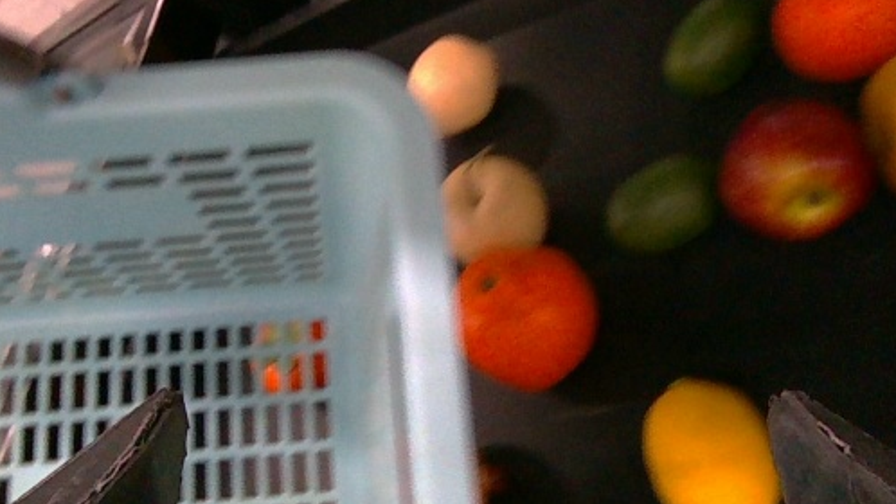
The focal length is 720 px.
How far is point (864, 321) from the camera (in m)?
0.40
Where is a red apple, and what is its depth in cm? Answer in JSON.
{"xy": [796, 177], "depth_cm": 39.5}
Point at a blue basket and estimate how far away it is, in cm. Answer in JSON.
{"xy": [216, 231], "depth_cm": 33.5}
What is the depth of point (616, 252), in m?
0.51
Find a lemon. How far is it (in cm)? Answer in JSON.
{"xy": [707, 454], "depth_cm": 36.8}
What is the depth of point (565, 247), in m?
0.53
